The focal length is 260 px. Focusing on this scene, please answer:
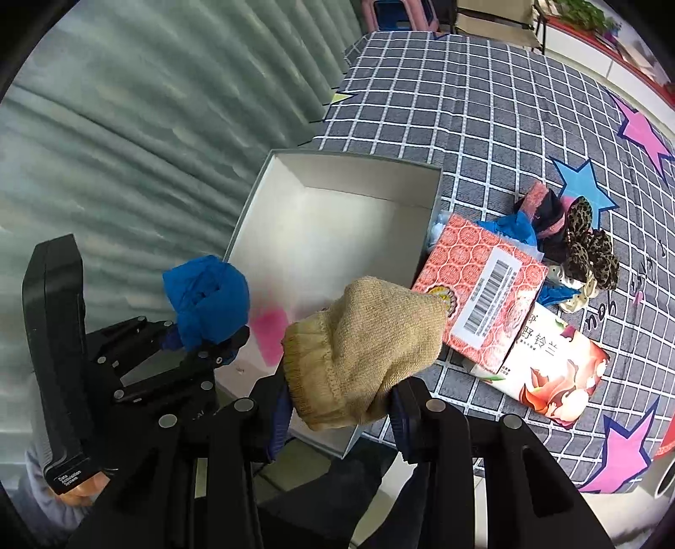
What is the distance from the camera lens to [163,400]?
0.105 meters

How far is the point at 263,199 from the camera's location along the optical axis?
29.4 centimetres

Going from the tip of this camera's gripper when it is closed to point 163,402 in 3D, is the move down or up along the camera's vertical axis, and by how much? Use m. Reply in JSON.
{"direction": "down", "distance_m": 0.024}

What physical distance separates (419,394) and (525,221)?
0.817 feet

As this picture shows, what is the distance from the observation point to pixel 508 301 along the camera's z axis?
132 mm

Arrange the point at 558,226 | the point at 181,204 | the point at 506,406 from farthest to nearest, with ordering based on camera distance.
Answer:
the point at 181,204, the point at 506,406, the point at 558,226

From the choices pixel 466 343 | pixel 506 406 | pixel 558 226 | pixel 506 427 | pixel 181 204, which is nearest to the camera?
pixel 506 427

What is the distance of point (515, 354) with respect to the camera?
7.57 inches

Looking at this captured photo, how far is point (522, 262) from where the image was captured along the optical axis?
131 millimetres

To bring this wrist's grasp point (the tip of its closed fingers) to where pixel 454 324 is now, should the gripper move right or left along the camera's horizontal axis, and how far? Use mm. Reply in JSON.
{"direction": "right", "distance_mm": 66}

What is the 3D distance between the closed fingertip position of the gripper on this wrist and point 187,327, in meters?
0.103

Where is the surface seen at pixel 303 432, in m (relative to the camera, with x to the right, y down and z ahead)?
(-0.034, 0.136, 0.216)

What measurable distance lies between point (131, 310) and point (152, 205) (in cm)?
31.2

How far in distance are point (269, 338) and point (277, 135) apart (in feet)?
2.750

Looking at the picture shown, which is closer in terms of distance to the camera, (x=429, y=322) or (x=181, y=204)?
(x=429, y=322)

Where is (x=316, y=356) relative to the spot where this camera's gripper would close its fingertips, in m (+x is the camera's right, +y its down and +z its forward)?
(-0.010, -0.011, -0.035)

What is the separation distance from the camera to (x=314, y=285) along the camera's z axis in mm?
332

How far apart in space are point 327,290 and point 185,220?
621 mm

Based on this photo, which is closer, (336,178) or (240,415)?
(240,415)

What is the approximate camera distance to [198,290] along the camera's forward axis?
155mm

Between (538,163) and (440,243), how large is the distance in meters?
0.274

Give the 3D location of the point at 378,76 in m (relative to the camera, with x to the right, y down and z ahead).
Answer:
(0.069, -0.377, 0.349)

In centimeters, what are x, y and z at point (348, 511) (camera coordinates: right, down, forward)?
(1.4, 35.3, 30.0)

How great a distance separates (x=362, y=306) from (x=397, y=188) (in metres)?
0.223

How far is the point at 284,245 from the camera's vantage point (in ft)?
1.165

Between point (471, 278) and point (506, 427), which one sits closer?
point (506, 427)

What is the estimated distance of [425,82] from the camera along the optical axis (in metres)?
0.320
